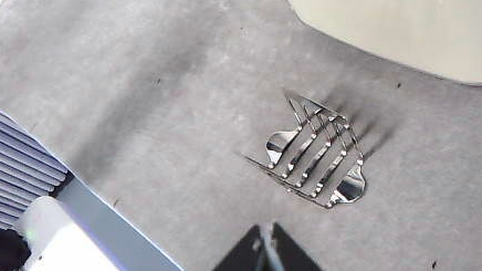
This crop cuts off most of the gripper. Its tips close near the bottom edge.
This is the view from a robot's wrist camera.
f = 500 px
### Where along the depth axis is the rack at (315, 157), counting from the camera? Reply in plain English.
0.463m, roughly.

### To center the gripper on the rack at (315, 157), go left or right? Reply in plain English.
The rack at (315, 157)? right.

